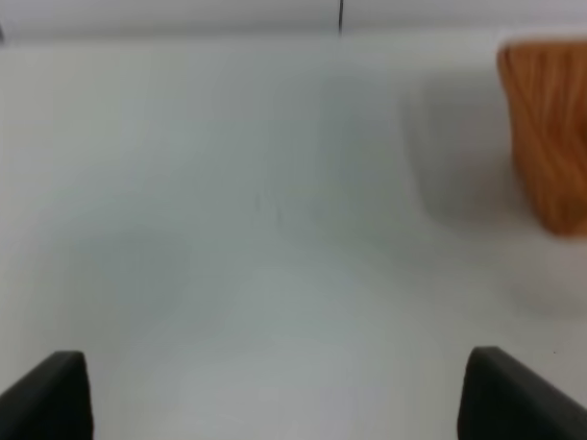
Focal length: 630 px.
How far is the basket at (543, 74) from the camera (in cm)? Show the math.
True size ≈ 15.5 cm
Edge pixels: (542, 42), (542, 223)
Apparent size = 223 - 42 = 181 px
Depth = focal length * true size / apparent size = 630 * 15.5 / 181 = 54.0 cm
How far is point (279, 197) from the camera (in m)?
0.554
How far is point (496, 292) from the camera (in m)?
0.479
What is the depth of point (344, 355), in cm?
45.0
